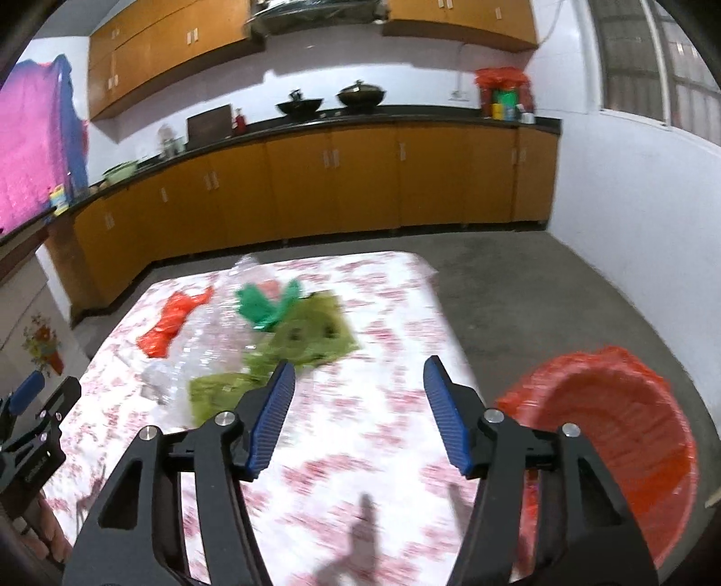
**Question:** Say the depth of pixel (371,352).
A. 29.6 cm
B. 59.1 cm
**Answer:** A

**Question:** Say the depth of pixel (559,297).
A. 110.1 cm
B. 60.4 cm
C. 200.8 cm
**Answer:** A

**Question:** Say the depth of pixel (226,80).
A. 600.9 cm
B. 147.4 cm
C. 73.0 cm
D. 297.7 cm
**Answer:** B

**Question:** Say the depth of pixel (549,163).
A. 141.2 cm
B. 281.3 cm
**Answer:** A

**Question:** Say the depth of pixel (155,320).
A. 11.9 cm
B. 21.1 cm
C. 37.5 cm
**Answer:** C

**Question:** Say the depth of pixel (497,348).
A. 92.2 cm
B. 174.4 cm
**Answer:** A

**Question:** Can you tell how far pixel (358,186) is from the camera?
A. 72.3 cm
B. 49.6 cm
C. 105.3 cm
D. 153.3 cm
**Answer:** D

